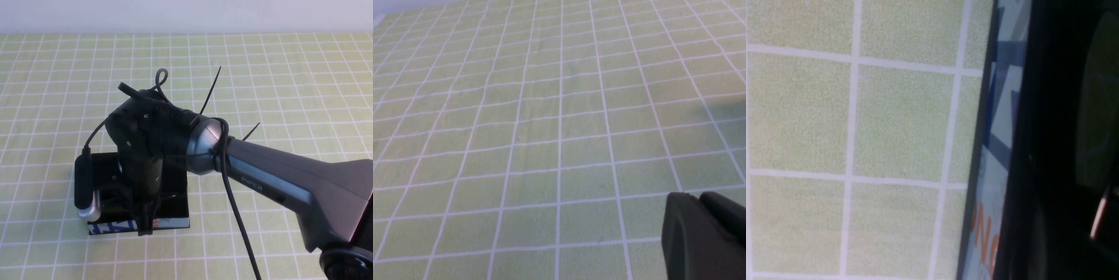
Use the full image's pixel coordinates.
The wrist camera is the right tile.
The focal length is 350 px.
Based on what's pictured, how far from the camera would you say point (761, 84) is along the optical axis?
0.14m

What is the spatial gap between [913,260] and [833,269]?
0.118ft

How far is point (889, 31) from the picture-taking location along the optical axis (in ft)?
0.44

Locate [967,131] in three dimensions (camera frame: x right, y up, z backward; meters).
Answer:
(0.015, 0.007, -0.149)

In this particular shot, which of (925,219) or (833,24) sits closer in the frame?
(833,24)

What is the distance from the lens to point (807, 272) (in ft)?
0.53

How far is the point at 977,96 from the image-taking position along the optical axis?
14.5cm

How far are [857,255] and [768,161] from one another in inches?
2.20

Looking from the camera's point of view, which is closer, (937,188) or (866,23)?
(866,23)

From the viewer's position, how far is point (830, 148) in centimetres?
14.5

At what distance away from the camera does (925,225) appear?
0.522ft

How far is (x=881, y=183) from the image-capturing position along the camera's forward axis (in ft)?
0.50

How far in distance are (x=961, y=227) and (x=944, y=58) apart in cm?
7.5

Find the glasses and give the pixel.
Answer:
(1098,105)

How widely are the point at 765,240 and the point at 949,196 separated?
8.2 centimetres

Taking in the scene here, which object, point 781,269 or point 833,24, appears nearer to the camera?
point 833,24

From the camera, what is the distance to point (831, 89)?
139 millimetres

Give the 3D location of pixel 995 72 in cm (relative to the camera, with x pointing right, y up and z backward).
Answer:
(2.5, 2.9, -13.7)
